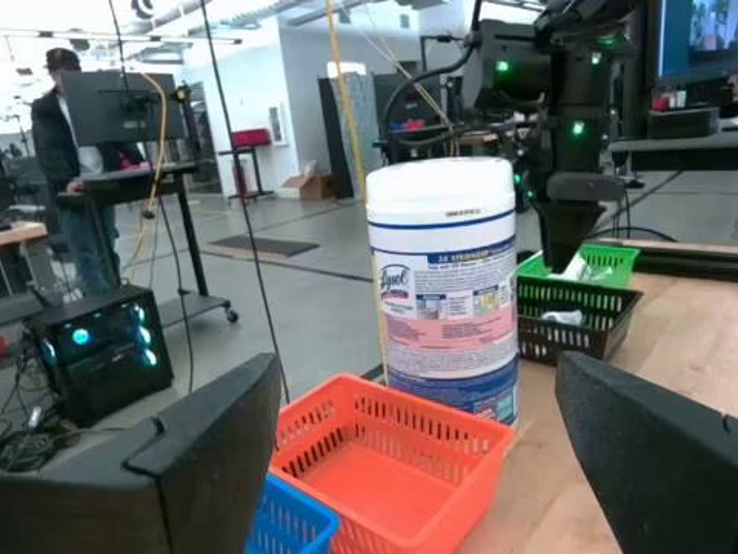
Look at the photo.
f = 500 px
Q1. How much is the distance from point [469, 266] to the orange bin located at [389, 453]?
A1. 0.162 m

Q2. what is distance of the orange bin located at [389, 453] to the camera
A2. 0.377 m

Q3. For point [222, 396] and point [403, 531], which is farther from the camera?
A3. Point [403, 531]

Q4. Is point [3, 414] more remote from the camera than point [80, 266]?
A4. No

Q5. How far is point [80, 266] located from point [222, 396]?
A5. 3.239 m

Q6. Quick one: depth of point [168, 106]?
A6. 2.568 m

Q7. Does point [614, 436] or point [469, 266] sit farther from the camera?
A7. Point [469, 266]

